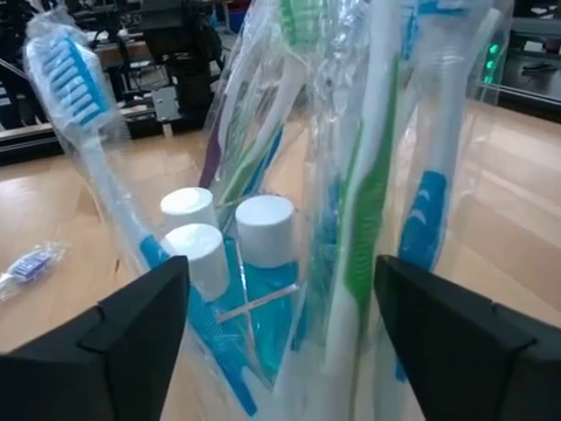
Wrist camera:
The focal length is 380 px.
### L/R offset to the toothbrush at column 27, row 270 from the tips (cm)?
17.3 cm left

### How far ahead, along the approach direction, is the toothbrush at column 27, row 270 from the gripper fingers (cm)?
14.5 cm

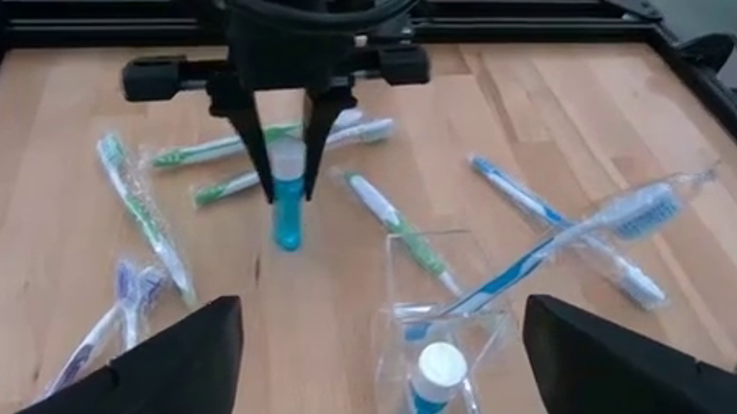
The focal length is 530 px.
### L/R offset to the small blue bottle at column 443, row 369 from the tips (cm)?
3.7 cm right

### How far ahead, along the approach direction, is the small teal bottle at column 285, row 148 from the gripper fingers (cm)?
23.8 cm

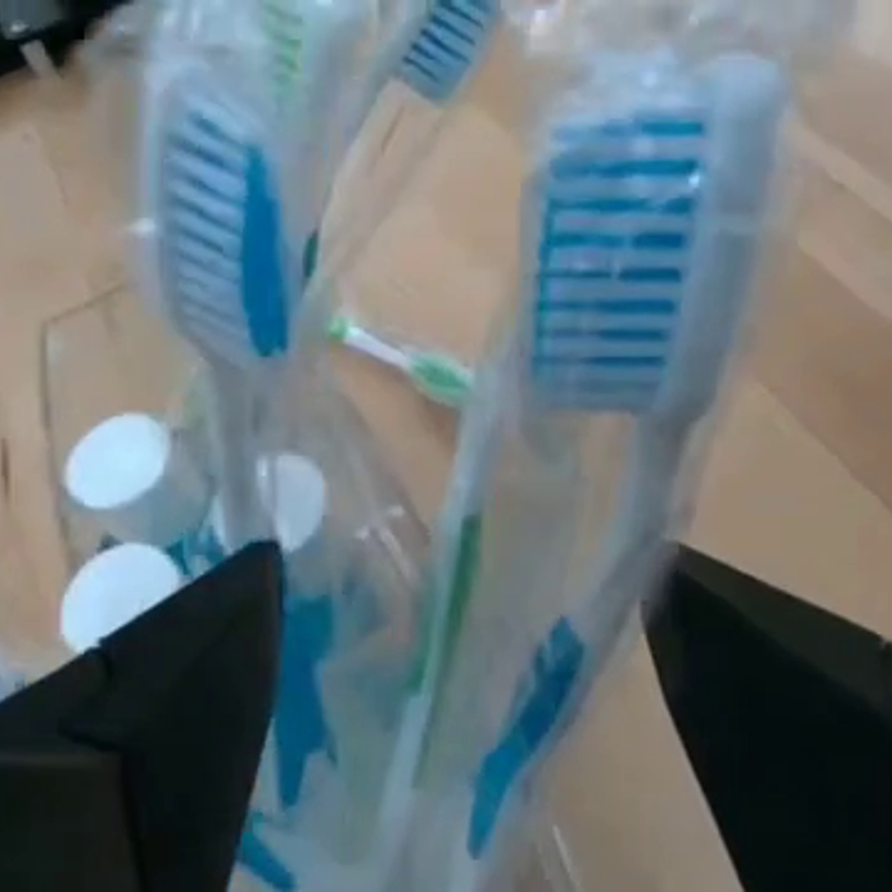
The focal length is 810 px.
### How far ahead, along the approach direction, is the toothbrush at column 442, row 380 from the gripper fingers (cm)?
16.8 cm

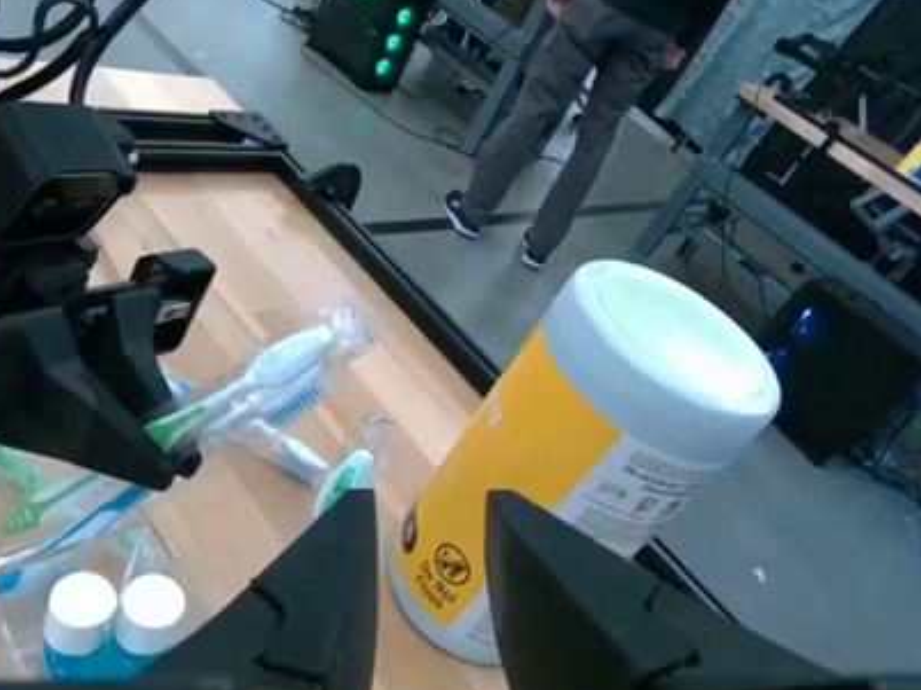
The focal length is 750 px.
### How far ahead, along the approach direction, is the small teal bottle at column 81, row 656 from the gripper fingers (cm)?
12.0 cm

